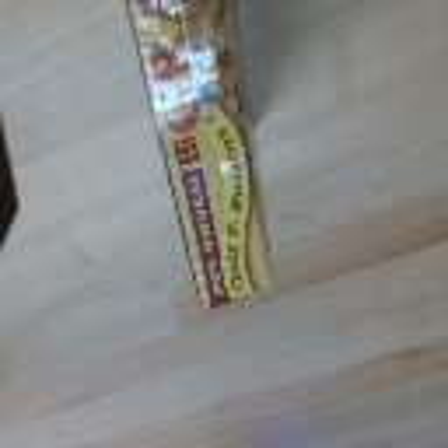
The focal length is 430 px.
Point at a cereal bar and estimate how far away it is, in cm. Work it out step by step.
Location: (215, 166)
Opposite edges: (165, 155), (246, 136)
Size in pixels = √((246 - 165)² + (155 - 136)²) = 83 px
Physical size ≈ 3.4 cm
Distance from the camera = focal length × physical size / size in pixels = 430 × 3.4 / 83 = 17.6 cm
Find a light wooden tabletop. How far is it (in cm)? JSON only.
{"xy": [358, 159], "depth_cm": 31.6}
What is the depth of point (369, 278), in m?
0.357
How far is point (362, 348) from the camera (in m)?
0.386
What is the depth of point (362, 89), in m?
0.296
